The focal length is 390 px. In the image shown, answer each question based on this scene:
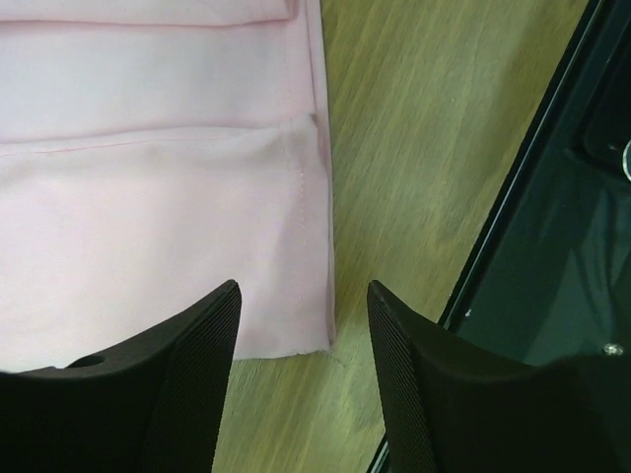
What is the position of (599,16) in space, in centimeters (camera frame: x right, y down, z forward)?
(13.7, -10.9, 18.6)

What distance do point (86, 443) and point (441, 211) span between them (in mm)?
174

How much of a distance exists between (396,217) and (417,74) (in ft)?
0.233

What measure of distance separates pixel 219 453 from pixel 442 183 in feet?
0.602

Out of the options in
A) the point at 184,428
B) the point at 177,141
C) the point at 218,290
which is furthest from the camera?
the point at 177,141

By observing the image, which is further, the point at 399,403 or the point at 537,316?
the point at 537,316

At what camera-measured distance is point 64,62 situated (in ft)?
0.613

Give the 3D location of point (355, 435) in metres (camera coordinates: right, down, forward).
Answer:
(0.020, 0.103, 0.204)

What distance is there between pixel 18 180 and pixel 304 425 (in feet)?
0.630

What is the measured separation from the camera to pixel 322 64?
0.187 metres

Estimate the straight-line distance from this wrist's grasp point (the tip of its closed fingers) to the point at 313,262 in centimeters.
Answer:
4.8

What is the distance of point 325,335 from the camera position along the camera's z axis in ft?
0.654

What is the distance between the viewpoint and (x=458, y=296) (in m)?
0.198

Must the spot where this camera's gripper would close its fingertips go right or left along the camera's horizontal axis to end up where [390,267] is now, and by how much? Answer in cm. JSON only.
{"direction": "right", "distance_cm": 4.3}

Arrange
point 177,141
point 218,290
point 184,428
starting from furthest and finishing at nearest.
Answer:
point 177,141
point 218,290
point 184,428

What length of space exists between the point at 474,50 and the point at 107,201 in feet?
0.646

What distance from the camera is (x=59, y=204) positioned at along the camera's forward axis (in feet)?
0.632

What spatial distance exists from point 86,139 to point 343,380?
0.178m

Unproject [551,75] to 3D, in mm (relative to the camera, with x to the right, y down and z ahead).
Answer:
(116, -82, 189)

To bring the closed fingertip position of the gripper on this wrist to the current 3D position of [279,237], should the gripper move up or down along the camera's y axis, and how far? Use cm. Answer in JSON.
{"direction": "up", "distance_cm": 2.0}

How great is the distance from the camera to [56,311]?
198mm

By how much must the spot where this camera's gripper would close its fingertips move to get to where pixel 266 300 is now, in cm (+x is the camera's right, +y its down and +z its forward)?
(-2.0, 1.1, 4.8)

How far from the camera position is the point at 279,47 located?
7.36 inches

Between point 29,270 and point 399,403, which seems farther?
point 29,270

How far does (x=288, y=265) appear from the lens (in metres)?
0.196

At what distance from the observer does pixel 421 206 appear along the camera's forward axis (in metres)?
0.194

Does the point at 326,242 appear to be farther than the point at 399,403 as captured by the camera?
Yes
